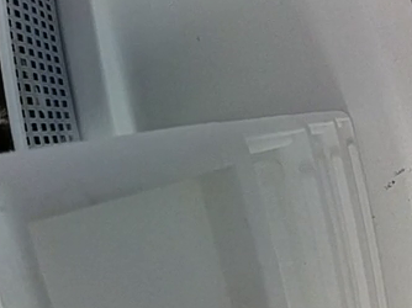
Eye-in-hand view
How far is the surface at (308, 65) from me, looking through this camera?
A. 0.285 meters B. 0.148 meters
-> A. 0.285 meters
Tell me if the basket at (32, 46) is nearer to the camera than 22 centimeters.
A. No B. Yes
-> A. No
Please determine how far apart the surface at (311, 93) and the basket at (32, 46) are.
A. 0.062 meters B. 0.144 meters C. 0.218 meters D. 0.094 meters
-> C. 0.218 meters
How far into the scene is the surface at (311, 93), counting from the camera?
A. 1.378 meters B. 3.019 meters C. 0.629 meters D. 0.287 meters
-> D. 0.287 meters
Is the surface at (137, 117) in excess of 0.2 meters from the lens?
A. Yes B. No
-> A. Yes
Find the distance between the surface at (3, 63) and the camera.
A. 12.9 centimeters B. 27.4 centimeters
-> B. 27.4 centimeters
